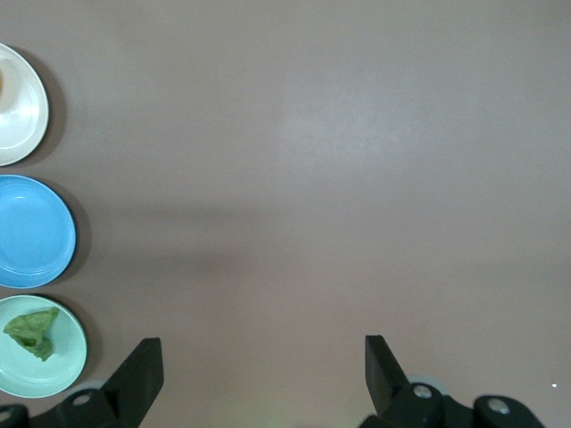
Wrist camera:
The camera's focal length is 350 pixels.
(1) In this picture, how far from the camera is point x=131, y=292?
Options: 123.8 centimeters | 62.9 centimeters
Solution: 62.9 centimeters
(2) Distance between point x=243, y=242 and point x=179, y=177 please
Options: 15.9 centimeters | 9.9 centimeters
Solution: 15.9 centimeters
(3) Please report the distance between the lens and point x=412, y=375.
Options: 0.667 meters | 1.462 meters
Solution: 0.667 meters
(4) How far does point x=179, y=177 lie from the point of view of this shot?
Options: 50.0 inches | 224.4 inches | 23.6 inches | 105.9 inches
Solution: 23.6 inches
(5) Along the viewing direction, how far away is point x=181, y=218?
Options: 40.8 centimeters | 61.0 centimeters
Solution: 61.0 centimeters
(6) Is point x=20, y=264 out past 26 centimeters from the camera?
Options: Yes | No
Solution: Yes
